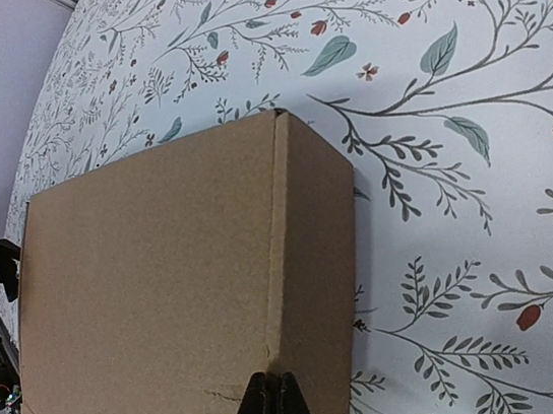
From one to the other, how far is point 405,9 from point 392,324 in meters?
0.16

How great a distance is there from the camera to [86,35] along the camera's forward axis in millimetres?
460

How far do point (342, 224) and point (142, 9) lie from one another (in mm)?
366

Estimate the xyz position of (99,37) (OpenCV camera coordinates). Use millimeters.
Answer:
(-254, -246, 413)

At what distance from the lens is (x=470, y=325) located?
4.55 inches

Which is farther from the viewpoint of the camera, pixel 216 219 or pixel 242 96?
pixel 242 96

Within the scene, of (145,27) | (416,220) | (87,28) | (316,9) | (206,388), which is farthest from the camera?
(87,28)

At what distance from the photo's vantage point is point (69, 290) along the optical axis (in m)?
0.17

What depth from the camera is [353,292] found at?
0.14 metres

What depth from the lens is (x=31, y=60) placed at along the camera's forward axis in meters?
0.58

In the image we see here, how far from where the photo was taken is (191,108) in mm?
238

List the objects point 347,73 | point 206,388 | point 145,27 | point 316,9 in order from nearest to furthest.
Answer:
1. point 206,388
2. point 347,73
3. point 316,9
4. point 145,27

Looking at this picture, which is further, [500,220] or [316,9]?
[316,9]

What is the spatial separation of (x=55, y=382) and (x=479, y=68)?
11.56 inches

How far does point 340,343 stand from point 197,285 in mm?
60

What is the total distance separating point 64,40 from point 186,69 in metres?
0.52

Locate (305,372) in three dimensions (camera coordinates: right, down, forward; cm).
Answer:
(1.0, 5.6, 10.8)

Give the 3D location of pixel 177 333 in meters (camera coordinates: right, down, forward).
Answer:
(-0.037, 0.047, 0.120)

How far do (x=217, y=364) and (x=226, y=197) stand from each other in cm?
5.8

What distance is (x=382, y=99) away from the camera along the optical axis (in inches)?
6.14

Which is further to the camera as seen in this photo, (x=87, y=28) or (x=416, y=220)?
(x=87, y=28)

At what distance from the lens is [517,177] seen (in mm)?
115

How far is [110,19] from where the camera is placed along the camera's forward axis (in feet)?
1.33
